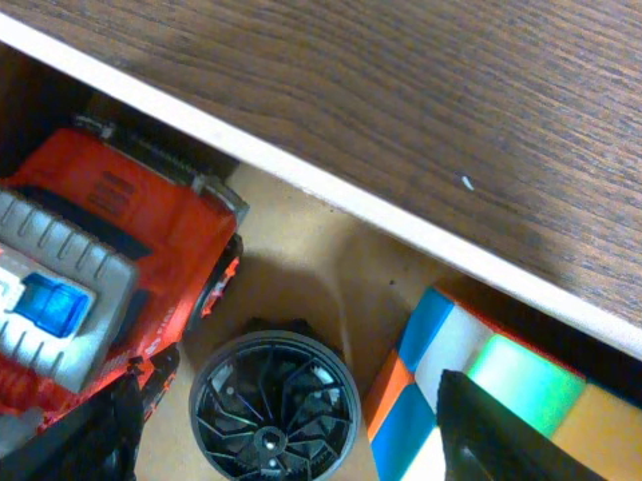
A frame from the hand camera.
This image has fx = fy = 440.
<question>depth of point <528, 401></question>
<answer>Approx. 104 mm.</answer>
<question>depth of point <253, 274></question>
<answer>Approx. 148 mm.</answer>
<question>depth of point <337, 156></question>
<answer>Approx. 147 mm.</answer>
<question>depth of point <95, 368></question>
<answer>Approx. 82 mm.</answer>
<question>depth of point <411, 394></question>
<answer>Approx. 124 mm.</answer>
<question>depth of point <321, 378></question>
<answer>Approx. 130 mm.</answer>
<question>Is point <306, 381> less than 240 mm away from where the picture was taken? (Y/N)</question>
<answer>Y.</answer>
